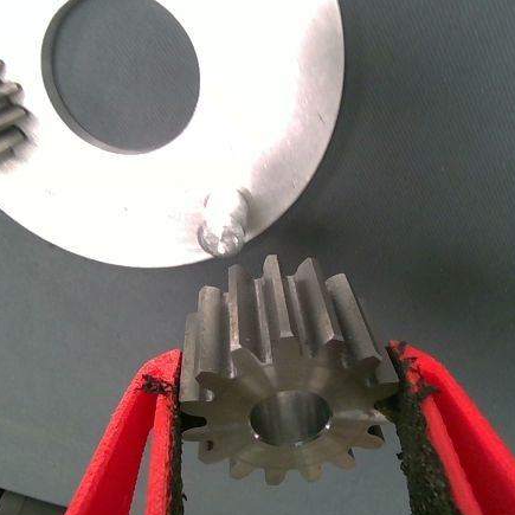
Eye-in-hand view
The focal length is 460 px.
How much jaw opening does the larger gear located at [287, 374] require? 40 millimetres.
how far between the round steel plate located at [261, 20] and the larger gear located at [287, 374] 101 millimetres.
